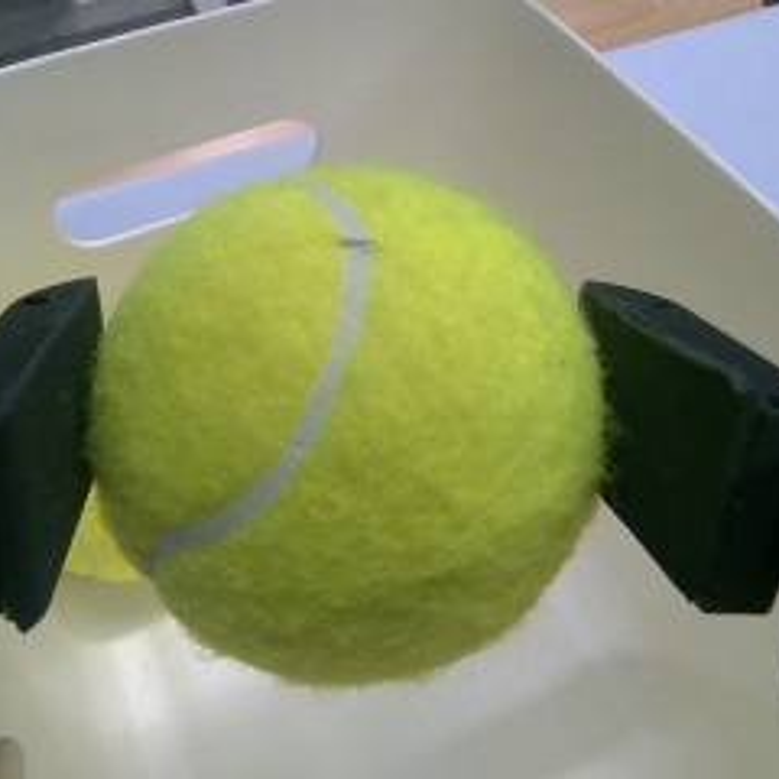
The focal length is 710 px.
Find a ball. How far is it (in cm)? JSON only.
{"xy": [345, 433], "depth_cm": 7.7}
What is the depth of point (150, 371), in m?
0.088
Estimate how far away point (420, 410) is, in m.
0.077
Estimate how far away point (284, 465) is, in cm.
7.9
